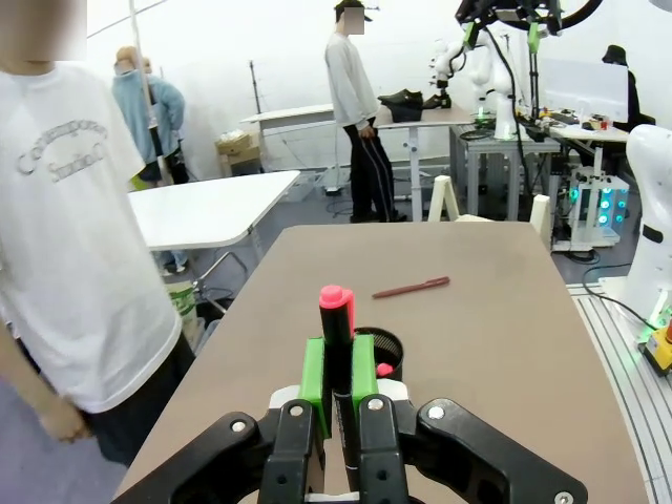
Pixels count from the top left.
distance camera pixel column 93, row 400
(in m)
I'd estimate 0.503 m.
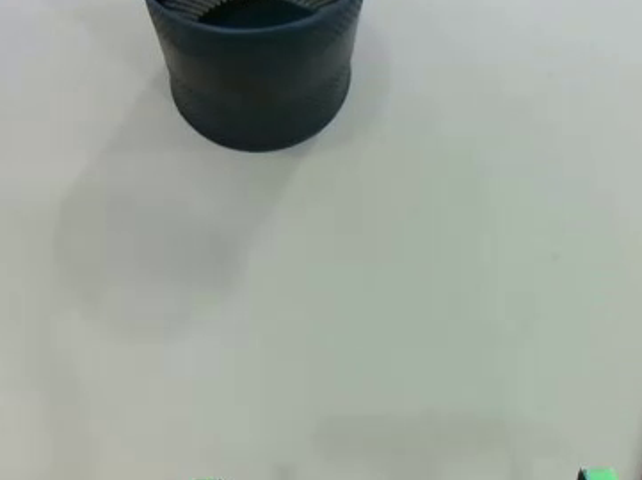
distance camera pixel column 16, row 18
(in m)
I'd estimate 0.295 m.
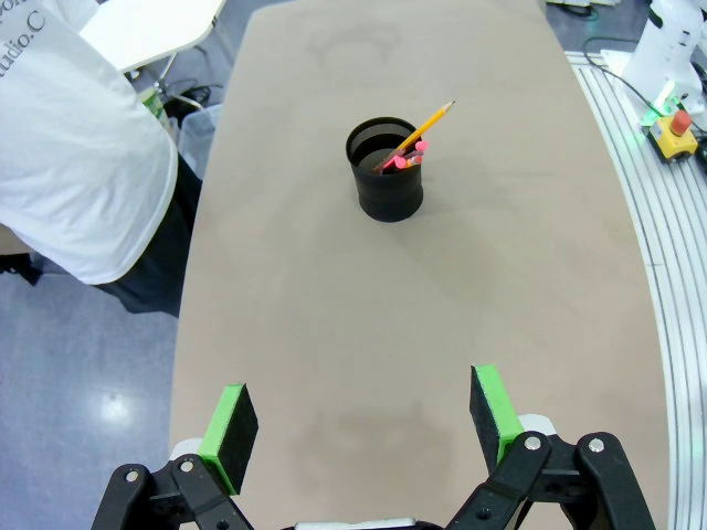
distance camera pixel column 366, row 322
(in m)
I'd estimate 0.453 m.
